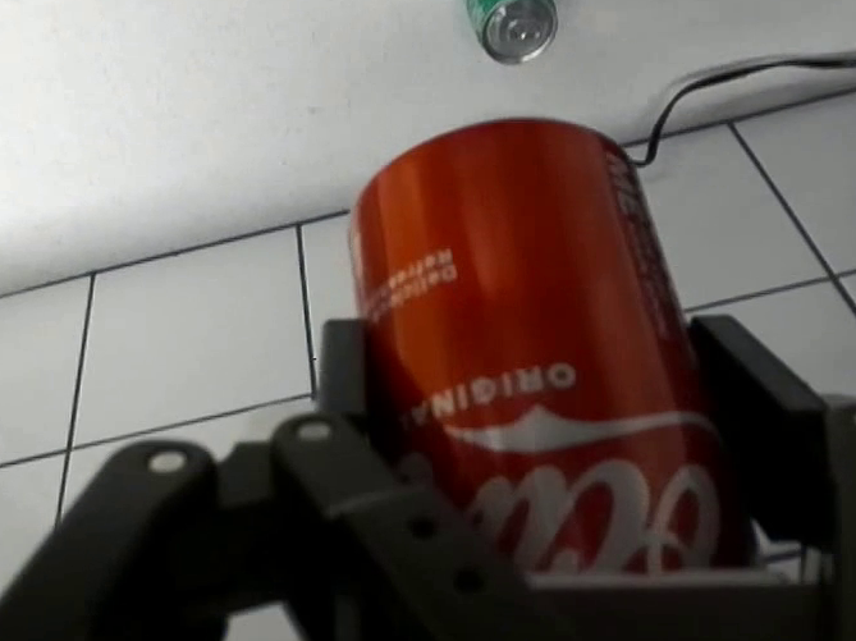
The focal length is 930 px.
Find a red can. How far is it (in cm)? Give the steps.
Location: (530, 346)
Endpoints: (393, 415), (681, 321)
Size in the image = sqrt((681 - 393)^2 + (415 - 321)^2) = 303 px
True size ≈ 4.8 cm
Depth = focal length * true size / size in the image = 930 * 4.8 / 303 = 14.7 cm
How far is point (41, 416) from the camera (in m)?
0.782
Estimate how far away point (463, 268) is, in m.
0.148
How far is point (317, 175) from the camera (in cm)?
84.4
